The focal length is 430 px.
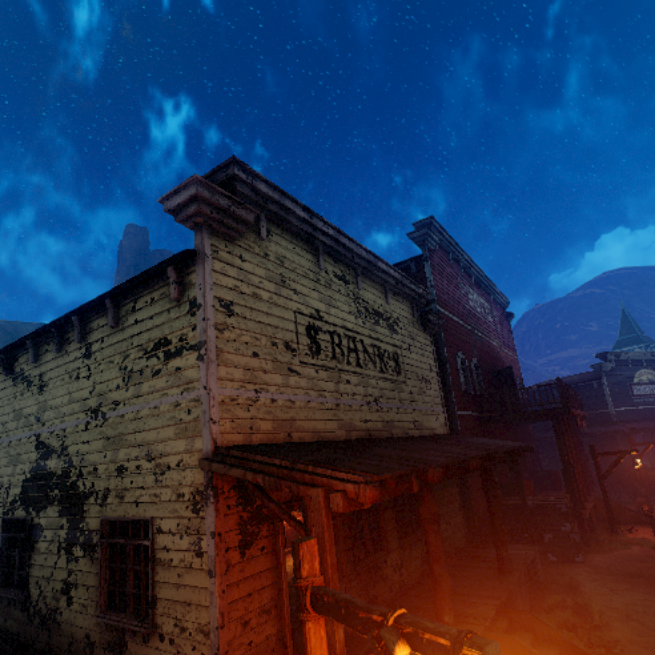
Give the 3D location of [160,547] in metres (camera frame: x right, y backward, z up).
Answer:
(-2.40, -5.81, -3.16)

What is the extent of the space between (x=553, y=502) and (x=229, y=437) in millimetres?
12567

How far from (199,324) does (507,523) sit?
13.4m

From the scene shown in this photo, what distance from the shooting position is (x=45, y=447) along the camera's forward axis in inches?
321

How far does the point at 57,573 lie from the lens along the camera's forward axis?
7182 millimetres

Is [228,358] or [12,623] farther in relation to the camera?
[12,623]

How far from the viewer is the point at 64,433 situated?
785 centimetres

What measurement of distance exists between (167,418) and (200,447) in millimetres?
888

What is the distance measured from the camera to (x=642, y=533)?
1637 cm

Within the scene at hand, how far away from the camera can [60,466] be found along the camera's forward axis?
773cm

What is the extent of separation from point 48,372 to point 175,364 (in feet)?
14.1

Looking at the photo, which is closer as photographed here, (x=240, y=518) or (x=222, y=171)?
(x=240, y=518)

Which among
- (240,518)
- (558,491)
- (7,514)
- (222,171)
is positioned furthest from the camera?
(558,491)

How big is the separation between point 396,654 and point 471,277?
73.6ft

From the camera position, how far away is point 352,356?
31.6 ft

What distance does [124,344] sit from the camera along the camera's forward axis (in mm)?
7233

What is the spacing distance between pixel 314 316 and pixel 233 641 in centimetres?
560

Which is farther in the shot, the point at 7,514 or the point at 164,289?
the point at 7,514

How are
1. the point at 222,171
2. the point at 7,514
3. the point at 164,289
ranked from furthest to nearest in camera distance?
the point at 7,514
the point at 222,171
the point at 164,289

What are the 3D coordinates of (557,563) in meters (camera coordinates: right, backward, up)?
(7.19, -13.46, -7.45)

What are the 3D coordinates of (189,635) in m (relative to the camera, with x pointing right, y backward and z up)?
(-1.79, -5.23, -4.00)

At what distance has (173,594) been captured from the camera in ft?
18.1

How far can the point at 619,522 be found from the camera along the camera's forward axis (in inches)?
713
